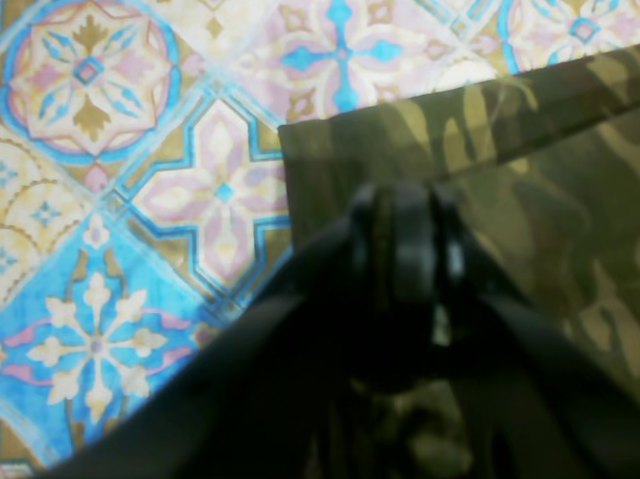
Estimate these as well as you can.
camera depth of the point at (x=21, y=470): 233 millimetres
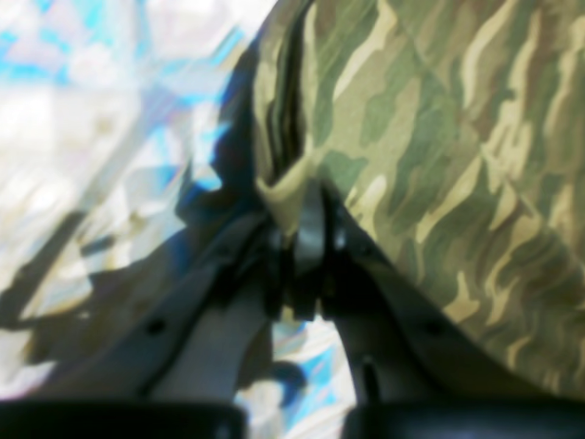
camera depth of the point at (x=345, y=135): 136 millimetres
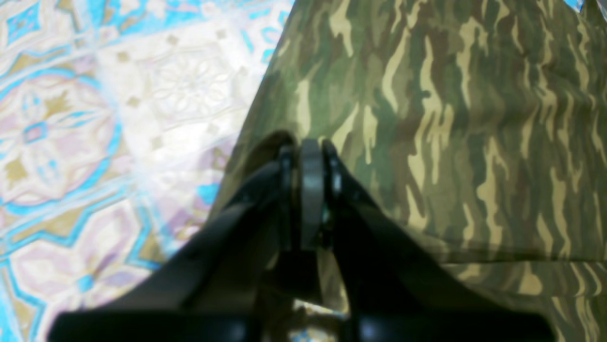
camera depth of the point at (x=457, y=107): 230 millimetres
